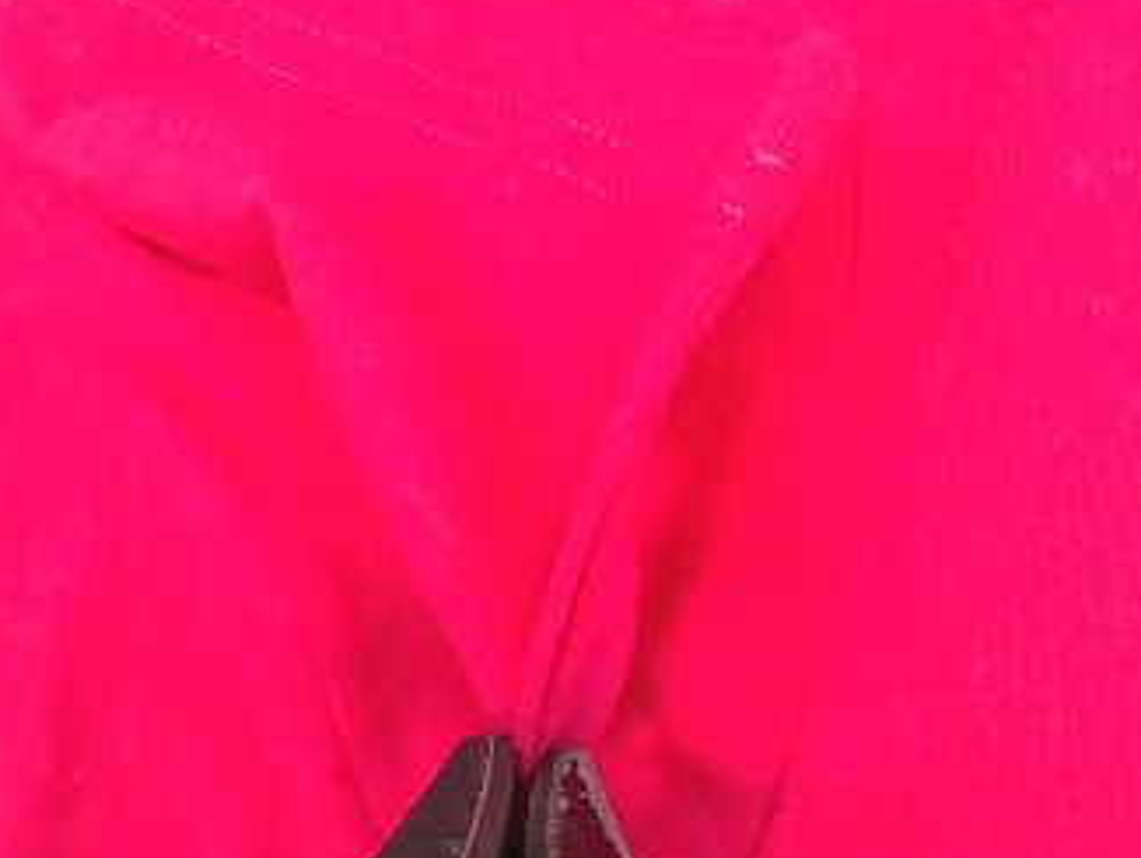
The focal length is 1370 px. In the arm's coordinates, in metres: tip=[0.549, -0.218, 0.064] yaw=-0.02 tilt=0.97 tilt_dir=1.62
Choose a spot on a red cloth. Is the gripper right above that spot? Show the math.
Red cloth: pixel (666, 232)
Spot straight below the gripper: (562, 765)
Offset right in the image ≈ 0.015 m
Offset up in the image ≈ 0.073 m
Image right, in the arm's axes = (cos(yaw), sin(yaw)) = (cos(-0.02), sin(-0.02)) = (1.000, -0.020)
Image up, in the arm's axes = (-sin(yaw), cos(yaw)) = (0.020, 1.000)
Move = offset right * image right + offset up * image up = 0.015 * (1.000, -0.020) + 0.073 * (0.020, 1.000) = (0.016, 0.073) m
Target = tip + move = (0.549, -0.218) + (0.016, 0.073) = (0.565, -0.145) m
Distance to move = sqrt(0.016^2 + 0.073^2) = 0.075 m
Lined up (within 0.02 m)? 0.075 >= 0.02, so no
